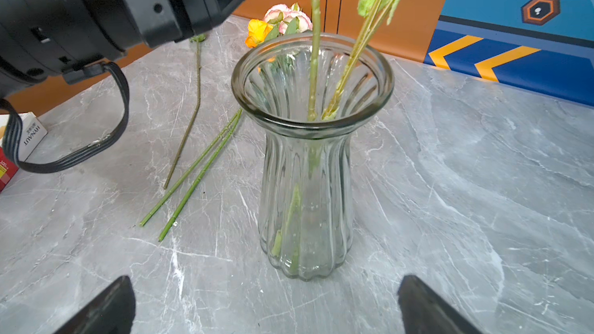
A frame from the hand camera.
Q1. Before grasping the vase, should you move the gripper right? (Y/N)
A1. Y

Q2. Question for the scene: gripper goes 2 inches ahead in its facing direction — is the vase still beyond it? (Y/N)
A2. Y

